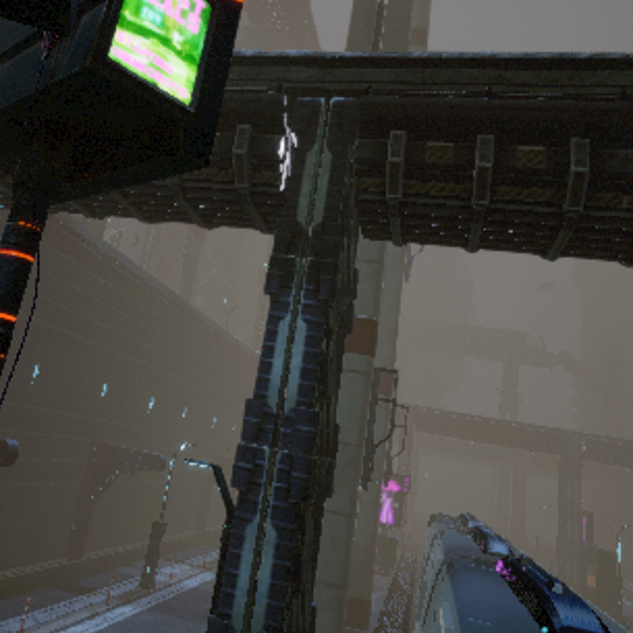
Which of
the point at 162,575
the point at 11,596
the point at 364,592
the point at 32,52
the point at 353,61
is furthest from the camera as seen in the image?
the point at 162,575

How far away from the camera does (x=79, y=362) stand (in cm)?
2917

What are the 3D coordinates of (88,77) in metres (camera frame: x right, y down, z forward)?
(-1.48, -1.54, 3.96)

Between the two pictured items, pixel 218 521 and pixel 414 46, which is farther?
pixel 218 521

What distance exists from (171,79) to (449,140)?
7.42m

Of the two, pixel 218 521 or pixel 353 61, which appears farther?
pixel 218 521

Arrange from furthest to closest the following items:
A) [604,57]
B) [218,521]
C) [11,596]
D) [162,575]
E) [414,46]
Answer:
[218,521], [414,46], [162,575], [11,596], [604,57]

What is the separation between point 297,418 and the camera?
410 inches

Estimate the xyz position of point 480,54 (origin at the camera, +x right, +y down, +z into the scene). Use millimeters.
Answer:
(2416, -3948, 9793)

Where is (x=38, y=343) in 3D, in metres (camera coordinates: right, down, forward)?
(-11.03, 0.99, 25.49)

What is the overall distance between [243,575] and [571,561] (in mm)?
59440

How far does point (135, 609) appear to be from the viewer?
2471 centimetres

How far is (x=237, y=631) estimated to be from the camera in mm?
9937

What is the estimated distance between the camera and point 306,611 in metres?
11.9

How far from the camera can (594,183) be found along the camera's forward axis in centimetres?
1040

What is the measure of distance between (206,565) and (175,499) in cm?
870

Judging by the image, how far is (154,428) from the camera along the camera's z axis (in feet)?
129

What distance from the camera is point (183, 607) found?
26.5 m

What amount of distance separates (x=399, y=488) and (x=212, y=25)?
146 ft

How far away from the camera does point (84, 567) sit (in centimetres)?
2920

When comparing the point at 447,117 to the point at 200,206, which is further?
the point at 200,206

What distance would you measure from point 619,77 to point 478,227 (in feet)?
9.94

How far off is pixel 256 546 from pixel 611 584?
47916 mm
